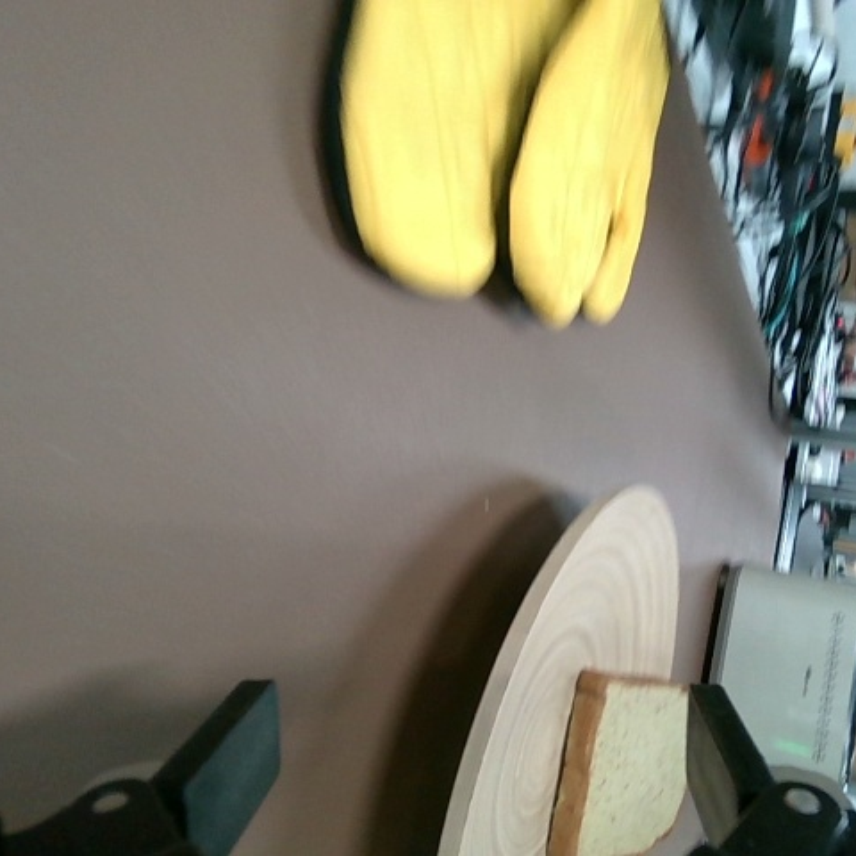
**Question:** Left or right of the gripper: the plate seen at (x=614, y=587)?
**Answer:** right

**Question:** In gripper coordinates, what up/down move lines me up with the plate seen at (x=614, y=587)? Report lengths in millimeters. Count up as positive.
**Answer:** -39

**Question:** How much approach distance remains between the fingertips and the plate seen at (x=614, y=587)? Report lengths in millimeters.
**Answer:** 208

